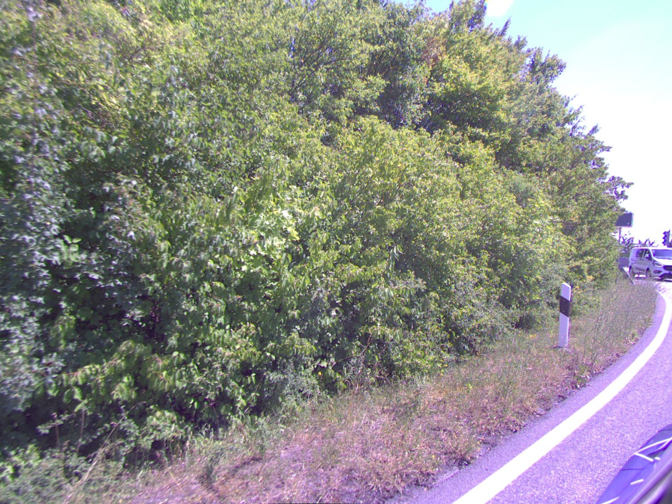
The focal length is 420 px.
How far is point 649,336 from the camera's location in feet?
25.7

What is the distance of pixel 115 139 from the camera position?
292cm

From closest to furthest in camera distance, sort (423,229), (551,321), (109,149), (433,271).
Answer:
(109,149)
(423,229)
(433,271)
(551,321)

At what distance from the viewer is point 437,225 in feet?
19.8

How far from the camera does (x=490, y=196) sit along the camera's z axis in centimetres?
788

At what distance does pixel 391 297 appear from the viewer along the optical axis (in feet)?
16.9

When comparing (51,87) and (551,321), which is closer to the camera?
(51,87)

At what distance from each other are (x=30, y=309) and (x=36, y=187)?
30.5 inches

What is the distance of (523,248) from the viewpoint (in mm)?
7742

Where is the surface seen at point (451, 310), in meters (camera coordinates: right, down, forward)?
(1.68, 0.81, 6.18)

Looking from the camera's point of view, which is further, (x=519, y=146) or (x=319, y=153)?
(x=519, y=146)

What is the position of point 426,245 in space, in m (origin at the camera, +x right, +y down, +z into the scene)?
(1.29, -0.09, 6.02)

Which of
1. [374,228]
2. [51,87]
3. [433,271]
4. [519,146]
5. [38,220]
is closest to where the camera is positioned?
[51,87]

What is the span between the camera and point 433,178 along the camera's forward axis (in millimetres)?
6185

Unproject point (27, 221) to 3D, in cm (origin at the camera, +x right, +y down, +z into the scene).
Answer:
(-180, -17, 234)

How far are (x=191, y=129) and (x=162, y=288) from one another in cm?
120

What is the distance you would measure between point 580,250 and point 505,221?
206 inches

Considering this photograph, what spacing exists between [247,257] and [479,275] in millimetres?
4871

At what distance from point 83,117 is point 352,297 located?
326cm

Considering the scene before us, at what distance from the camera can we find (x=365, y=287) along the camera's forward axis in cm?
525

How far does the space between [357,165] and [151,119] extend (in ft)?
9.12

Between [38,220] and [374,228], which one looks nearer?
[38,220]

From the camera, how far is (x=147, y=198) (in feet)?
9.66
